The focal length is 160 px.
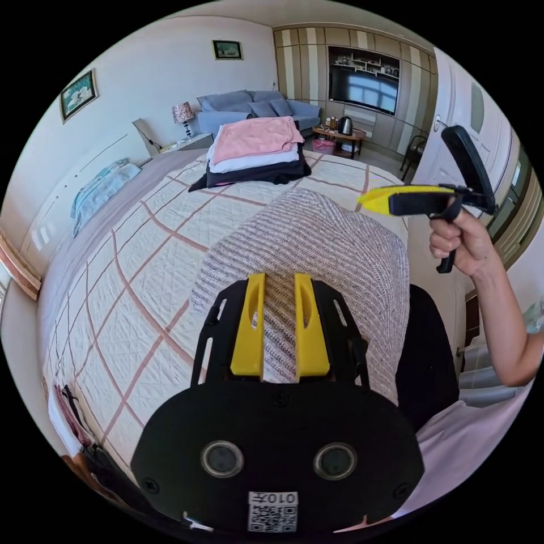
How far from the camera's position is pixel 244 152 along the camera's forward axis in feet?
1.333

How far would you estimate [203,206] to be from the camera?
17.19 inches

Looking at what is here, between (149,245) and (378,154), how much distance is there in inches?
150.74

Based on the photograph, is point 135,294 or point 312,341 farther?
point 135,294

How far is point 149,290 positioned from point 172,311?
9.9 cm

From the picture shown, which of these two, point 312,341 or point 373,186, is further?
point 373,186

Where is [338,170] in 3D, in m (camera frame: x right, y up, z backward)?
(0.234, 0.391, -0.478)

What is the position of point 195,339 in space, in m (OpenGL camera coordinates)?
(-0.137, -0.107, -0.241)

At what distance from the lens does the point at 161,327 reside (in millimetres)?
254

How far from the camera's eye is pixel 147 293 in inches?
11.66

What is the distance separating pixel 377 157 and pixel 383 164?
0.331m

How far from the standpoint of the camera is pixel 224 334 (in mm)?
76

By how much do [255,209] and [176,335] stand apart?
34.7cm

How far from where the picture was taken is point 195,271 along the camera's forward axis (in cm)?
31.5

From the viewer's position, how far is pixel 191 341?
24.0 centimetres

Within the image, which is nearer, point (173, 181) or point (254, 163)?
point (254, 163)

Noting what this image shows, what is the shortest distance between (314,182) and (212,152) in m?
0.384

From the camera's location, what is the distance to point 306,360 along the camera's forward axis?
6.6 centimetres

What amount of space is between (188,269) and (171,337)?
14.8cm

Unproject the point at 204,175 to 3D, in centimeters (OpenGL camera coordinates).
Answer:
(-27.1, 39.4, -50.9)

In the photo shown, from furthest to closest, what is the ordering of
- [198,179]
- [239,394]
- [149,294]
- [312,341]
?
[198,179] → [149,294] → [312,341] → [239,394]

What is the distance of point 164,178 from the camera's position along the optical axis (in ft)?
2.054

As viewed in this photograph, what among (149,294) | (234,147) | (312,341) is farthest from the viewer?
(234,147)
